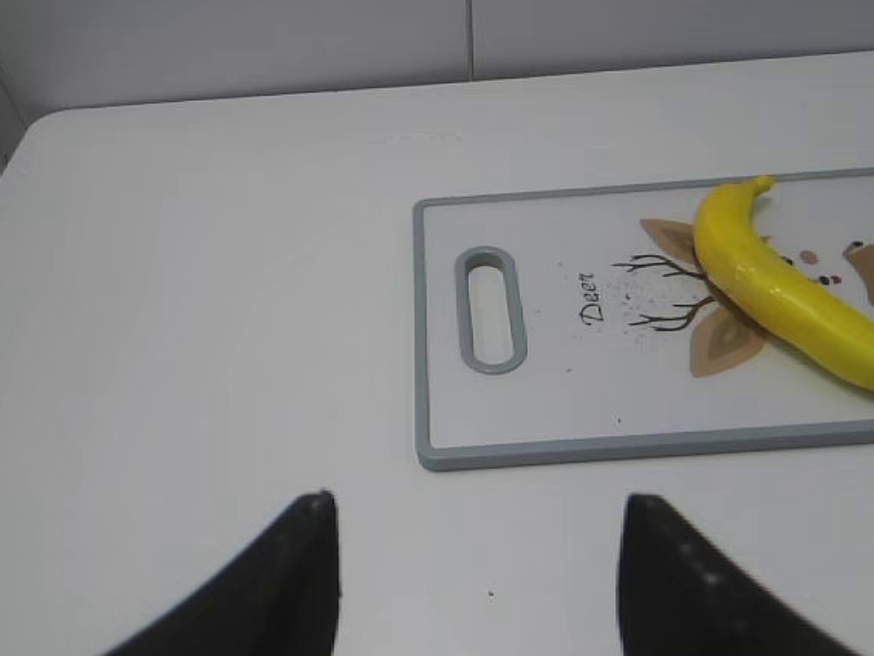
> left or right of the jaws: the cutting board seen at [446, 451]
left
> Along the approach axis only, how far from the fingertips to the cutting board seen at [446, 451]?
~0.26 m
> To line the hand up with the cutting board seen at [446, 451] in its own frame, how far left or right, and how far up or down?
left 0.01 m, down 0.12 m
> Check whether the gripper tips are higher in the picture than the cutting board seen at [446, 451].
no
